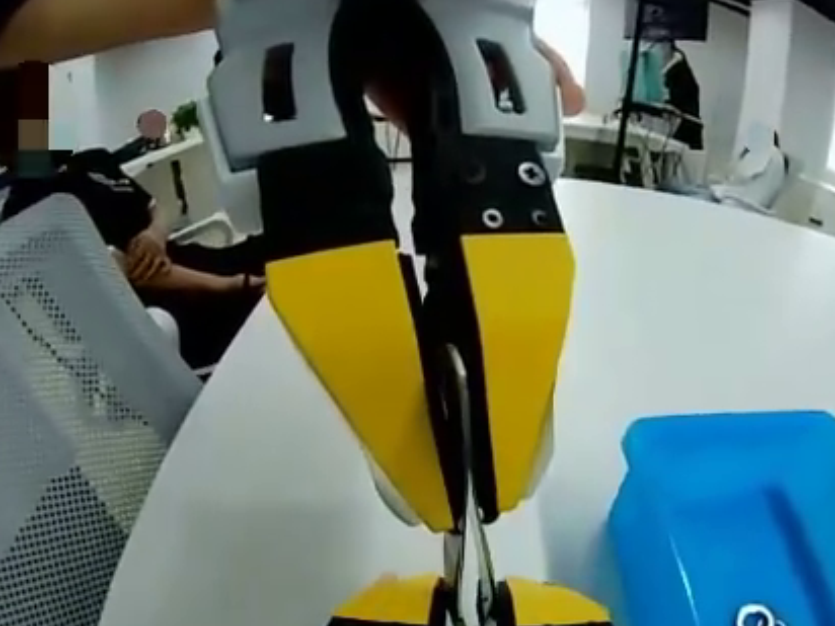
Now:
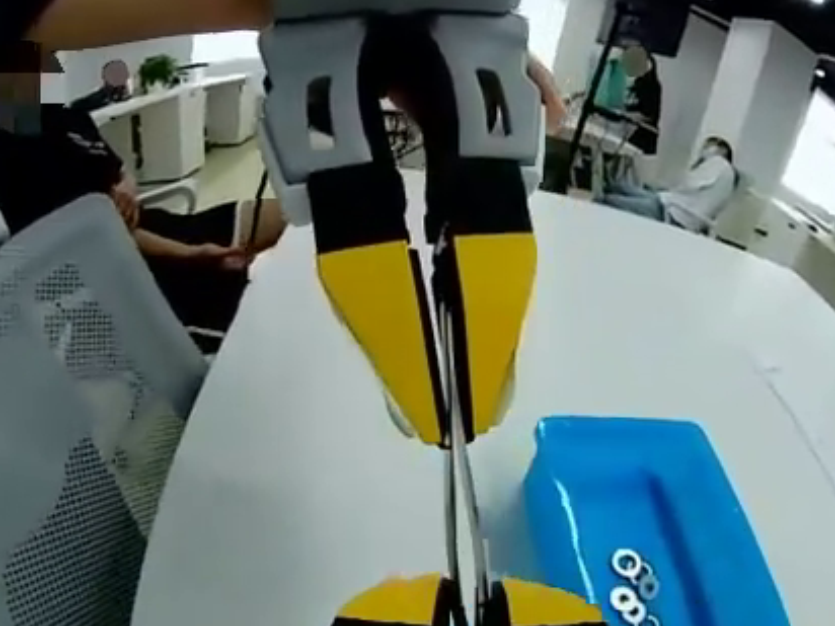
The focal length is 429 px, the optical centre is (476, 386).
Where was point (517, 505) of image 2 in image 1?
[602, 554]
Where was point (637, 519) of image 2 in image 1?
[765, 558]
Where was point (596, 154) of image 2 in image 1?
[644, 155]
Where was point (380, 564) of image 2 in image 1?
out of view
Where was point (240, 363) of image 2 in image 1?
[236, 382]
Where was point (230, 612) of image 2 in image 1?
out of view
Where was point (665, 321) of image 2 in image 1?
[754, 301]
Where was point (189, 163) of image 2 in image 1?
hidden
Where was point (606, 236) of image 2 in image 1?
[671, 219]
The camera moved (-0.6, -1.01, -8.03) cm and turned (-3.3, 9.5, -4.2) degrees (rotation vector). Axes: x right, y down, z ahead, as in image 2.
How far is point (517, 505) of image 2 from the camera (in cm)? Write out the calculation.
In image 1: (602, 554)
Lens distortion: too large to triangulate
Depth ≈ 25.3 cm
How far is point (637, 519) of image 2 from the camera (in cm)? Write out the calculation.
In image 1: (765, 558)
Lens distortion: too large to triangulate
Depth ≈ 25.8 cm
